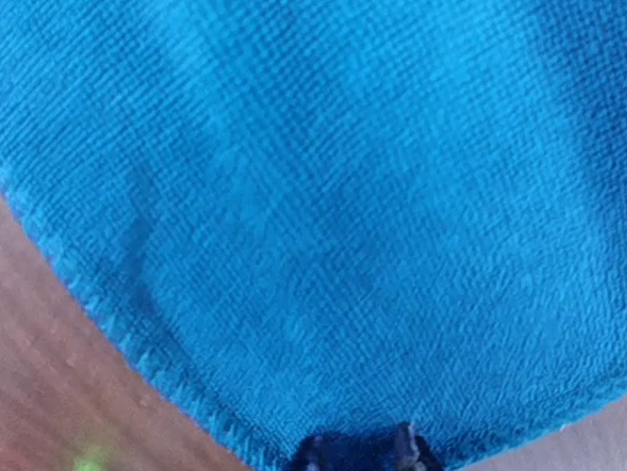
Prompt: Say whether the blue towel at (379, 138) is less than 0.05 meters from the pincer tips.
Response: No

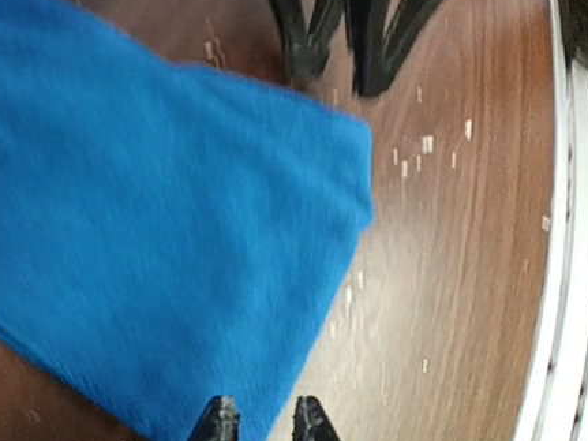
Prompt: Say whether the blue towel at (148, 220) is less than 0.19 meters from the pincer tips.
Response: Yes

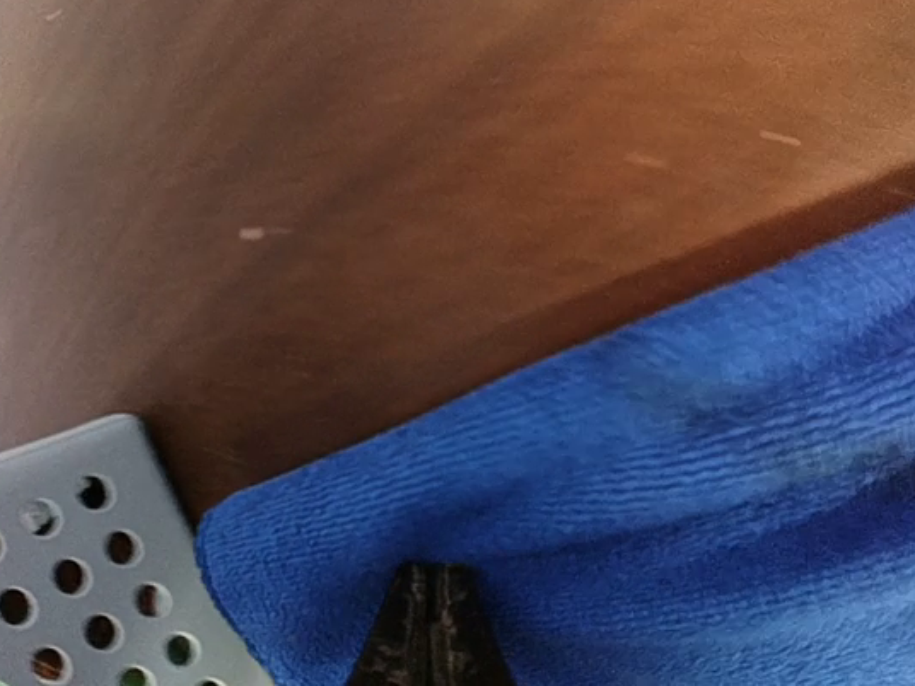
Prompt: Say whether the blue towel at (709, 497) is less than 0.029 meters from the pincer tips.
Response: No

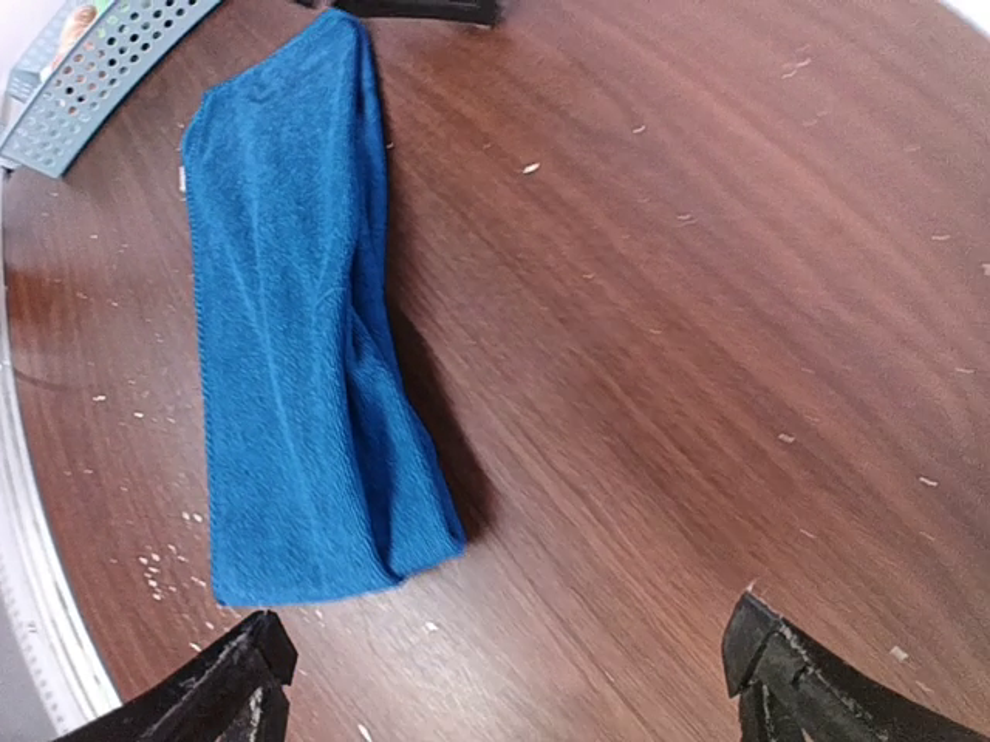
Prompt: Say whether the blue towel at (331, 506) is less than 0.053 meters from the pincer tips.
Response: No

